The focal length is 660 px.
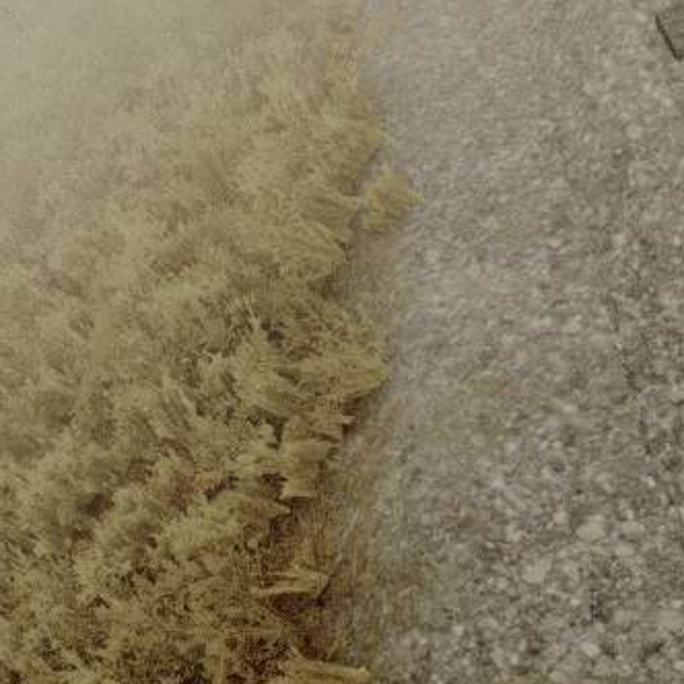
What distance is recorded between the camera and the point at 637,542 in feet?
8.02

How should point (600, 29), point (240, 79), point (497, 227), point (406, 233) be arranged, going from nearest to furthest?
point (497, 227)
point (406, 233)
point (600, 29)
point (240, 79)

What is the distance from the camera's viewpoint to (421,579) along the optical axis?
2611 millimetres

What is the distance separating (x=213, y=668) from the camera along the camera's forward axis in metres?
2.56

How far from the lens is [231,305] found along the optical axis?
14.8ft

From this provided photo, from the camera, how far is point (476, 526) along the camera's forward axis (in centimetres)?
267

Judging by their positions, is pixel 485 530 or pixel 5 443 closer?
pixel 485 530

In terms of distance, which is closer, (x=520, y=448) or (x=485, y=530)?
(x=485, y=530)

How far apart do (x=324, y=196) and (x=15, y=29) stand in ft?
30.8

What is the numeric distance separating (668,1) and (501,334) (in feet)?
7.38

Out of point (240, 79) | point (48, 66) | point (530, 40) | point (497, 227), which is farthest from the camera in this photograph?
point (48, 66)

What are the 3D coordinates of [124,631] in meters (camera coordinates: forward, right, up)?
(2.71, -0.98, -1.31)

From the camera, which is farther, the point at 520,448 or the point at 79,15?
the point at 79,15

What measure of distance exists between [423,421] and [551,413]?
53 centimetres

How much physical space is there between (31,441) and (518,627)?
3.58 metres

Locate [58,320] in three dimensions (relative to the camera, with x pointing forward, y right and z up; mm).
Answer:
(5313, -2374, 181)

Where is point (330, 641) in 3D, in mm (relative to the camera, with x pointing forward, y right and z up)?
(2885, -48, -1382)

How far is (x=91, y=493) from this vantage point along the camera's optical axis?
14.0ft

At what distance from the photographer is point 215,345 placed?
4739 millimetres

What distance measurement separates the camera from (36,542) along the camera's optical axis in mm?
3726

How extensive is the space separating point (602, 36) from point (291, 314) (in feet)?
7.54

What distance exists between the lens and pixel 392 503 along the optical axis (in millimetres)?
2950

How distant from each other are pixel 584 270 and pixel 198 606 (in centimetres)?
233
